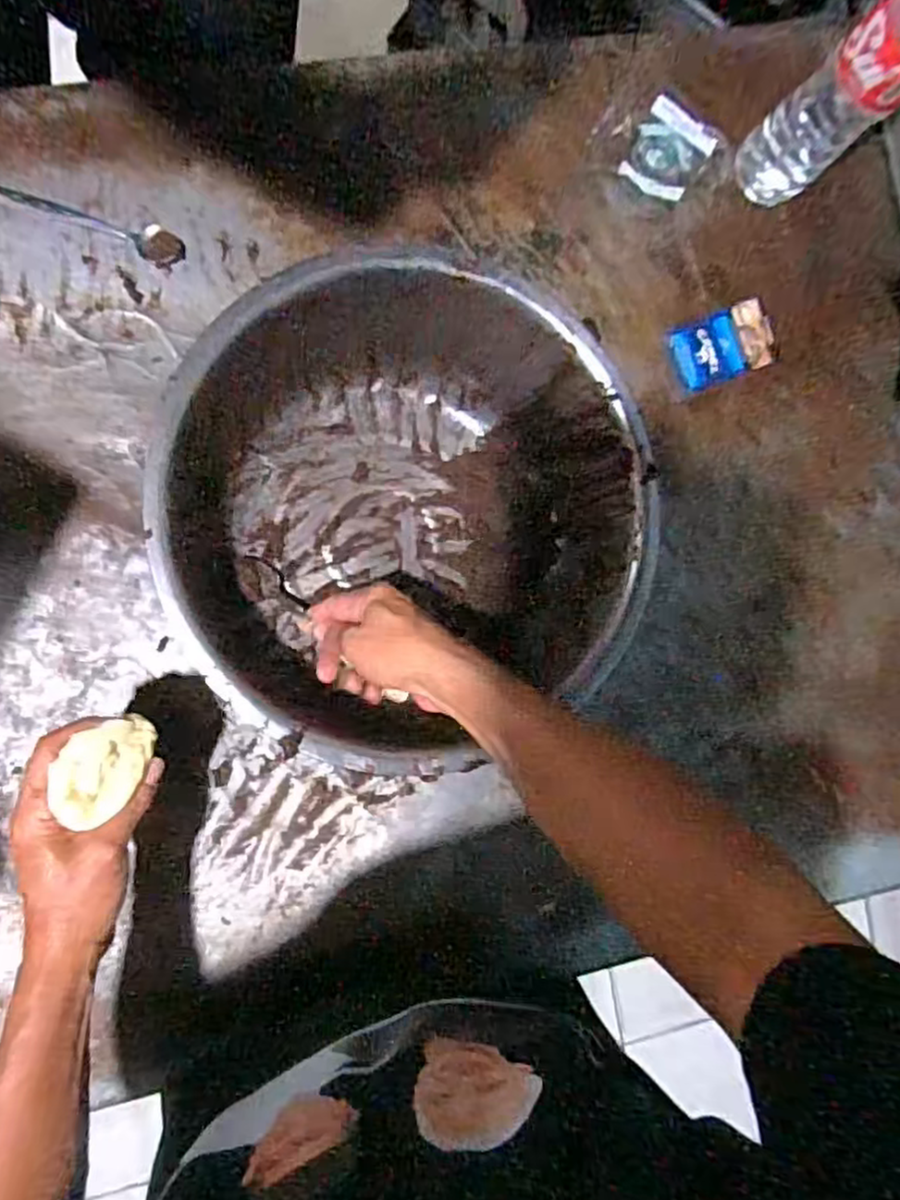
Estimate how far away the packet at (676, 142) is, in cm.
60.4
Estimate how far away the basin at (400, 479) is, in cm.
54.0
